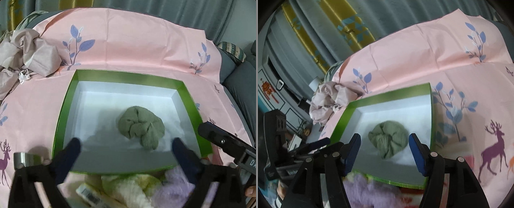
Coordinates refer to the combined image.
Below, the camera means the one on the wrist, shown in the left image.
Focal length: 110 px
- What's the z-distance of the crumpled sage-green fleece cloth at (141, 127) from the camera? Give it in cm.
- About 20.7 cm
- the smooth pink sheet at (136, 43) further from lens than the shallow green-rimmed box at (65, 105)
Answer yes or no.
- Yes
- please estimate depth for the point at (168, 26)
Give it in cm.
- About 37.7 cm
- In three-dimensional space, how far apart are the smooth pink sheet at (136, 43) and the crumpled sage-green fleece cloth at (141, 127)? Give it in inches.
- About 12.7 in
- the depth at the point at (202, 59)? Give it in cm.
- About 44.2 cm
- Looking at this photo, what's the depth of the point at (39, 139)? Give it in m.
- About 0.168 m
